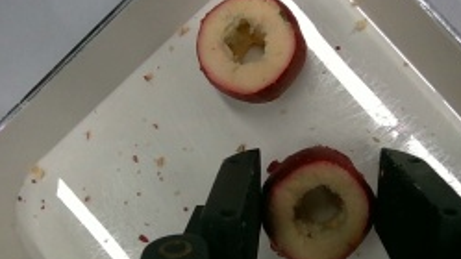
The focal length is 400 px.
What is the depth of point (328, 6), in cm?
11.9
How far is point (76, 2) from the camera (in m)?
0.137
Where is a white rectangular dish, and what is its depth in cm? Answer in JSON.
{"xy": [84, 178], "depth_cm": 13.1}
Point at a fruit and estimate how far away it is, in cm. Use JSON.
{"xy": [250, 47], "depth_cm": 10.8}
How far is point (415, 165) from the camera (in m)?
0.086
